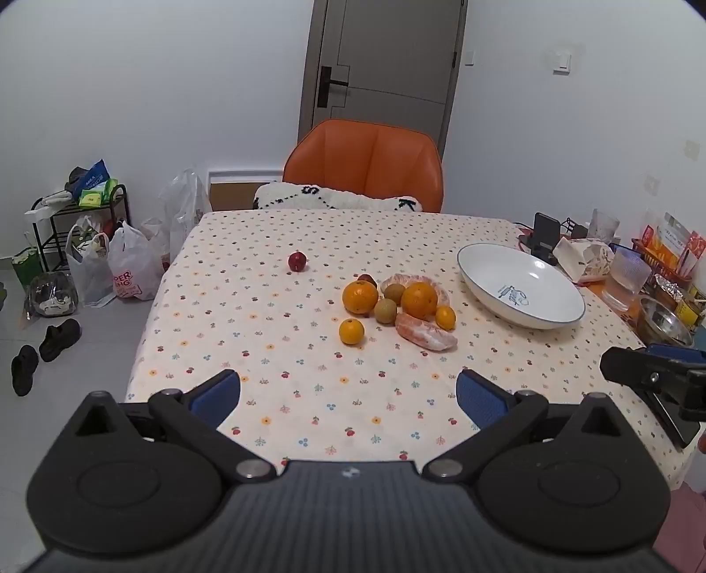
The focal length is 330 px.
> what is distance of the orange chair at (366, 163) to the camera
Close to 0.960 metres.
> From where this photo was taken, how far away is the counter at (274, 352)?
It's 0.307 metres away.
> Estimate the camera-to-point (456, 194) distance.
I'd say 1.781 metres.
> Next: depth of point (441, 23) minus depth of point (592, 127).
0.542 metres, approximately.
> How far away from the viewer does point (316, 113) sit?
It's 1.581 metres away.
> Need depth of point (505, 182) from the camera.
Estimated at 1.372 metres.
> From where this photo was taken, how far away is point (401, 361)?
Close to 0.317 metres.
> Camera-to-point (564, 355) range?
Point (564, 355) sits about 0.348 metres away.
